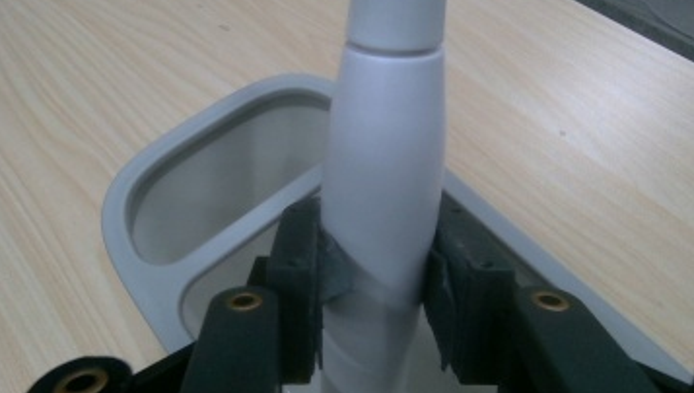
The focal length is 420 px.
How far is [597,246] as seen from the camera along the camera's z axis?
22.5 centimetres

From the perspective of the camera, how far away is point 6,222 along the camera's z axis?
222 millimetres

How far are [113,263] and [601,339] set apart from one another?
0.096 metres

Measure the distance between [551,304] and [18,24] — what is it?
381mm

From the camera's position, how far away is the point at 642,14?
1.316m

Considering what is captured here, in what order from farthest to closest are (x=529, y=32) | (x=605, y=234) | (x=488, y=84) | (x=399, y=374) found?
(x=529, y=32) → (x=488, y=84) → (x=605, y=234) → (x=399, y=374)

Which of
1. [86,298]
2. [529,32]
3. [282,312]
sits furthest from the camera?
[529,32]

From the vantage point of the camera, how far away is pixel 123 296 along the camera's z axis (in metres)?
0.204

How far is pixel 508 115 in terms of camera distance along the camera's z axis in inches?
10.41

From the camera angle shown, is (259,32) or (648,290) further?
(259,32)

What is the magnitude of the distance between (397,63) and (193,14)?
0.926ft

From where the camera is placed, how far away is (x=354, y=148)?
0.258 feet

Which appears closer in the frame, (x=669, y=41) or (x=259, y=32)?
(x=259, y=32)

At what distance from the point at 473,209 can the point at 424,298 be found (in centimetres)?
2.4

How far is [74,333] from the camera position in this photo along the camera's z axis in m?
0.195

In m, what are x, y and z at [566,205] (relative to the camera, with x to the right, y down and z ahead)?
(0.121, 0.005, 0.236)

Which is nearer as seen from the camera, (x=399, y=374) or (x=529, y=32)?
(x=399, y=374)

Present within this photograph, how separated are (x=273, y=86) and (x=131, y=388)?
8.8 centimetres

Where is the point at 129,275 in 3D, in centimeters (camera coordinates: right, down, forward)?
(-4.9, 1.8, 9.3)

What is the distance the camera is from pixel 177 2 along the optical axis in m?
0.310

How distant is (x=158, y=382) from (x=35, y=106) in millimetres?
274

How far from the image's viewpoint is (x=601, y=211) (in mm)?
235

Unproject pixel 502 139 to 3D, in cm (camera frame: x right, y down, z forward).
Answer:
(9.3, -3.4, 25.6)
